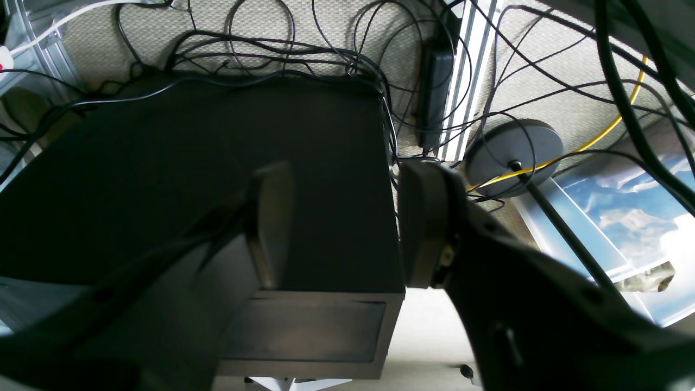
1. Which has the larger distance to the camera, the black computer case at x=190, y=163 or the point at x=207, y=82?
the point at x=207, y=82
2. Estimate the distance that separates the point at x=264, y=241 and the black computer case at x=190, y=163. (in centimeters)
32.9 centimeters
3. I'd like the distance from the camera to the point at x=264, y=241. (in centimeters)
9.6 centimeters
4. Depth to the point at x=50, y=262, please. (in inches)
10.2 inches
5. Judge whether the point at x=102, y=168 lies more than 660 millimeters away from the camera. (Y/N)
N
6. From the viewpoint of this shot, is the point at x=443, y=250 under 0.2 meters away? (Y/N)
Y
